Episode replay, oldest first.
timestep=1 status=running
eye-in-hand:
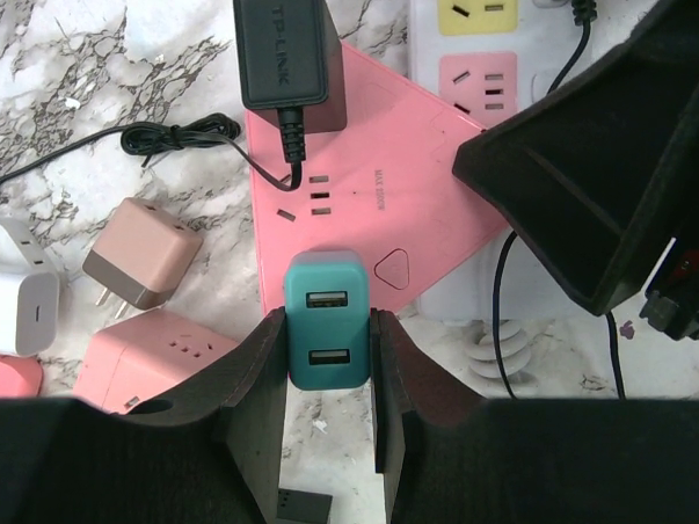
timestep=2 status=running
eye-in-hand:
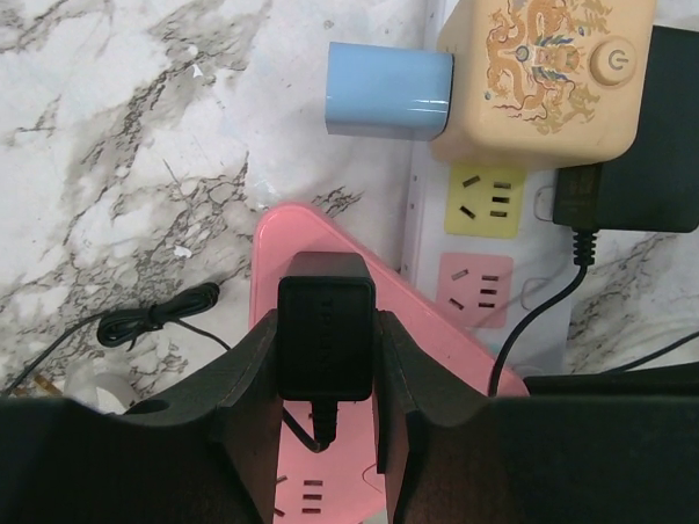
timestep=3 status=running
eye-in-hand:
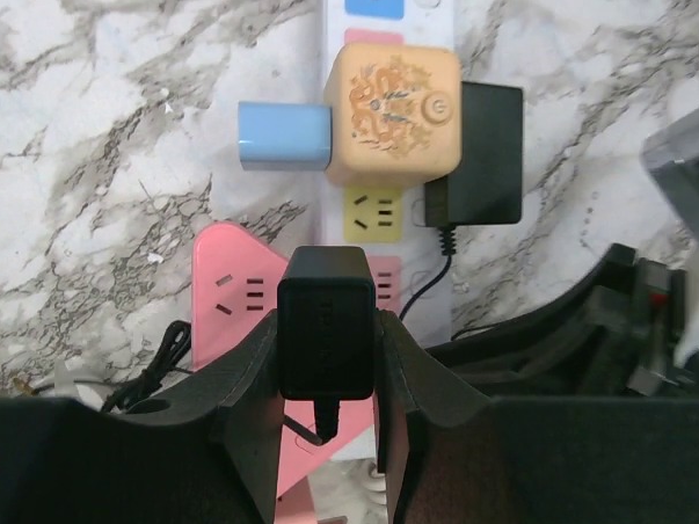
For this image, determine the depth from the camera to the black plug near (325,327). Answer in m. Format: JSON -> {"result_m": 0.134}
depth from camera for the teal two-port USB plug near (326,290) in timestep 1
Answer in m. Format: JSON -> {"result_m": 0.139}
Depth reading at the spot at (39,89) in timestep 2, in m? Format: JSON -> {"result_m": 0.211}
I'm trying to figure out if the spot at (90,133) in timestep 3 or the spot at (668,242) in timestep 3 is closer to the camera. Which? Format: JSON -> {"result": "spot at (90,133) in timestep 3"}
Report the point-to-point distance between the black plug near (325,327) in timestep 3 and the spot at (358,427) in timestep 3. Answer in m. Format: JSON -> {"result_m": 0.119}
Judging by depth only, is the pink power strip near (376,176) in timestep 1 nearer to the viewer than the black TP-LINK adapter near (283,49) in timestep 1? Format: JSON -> {"result": false}
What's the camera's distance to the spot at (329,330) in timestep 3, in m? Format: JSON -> {"result_m": 0.134}
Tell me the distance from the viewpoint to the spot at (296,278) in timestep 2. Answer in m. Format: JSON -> {"result_m": 0.125}
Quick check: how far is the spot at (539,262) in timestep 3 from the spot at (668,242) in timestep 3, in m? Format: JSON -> {"result_m": 0.111}
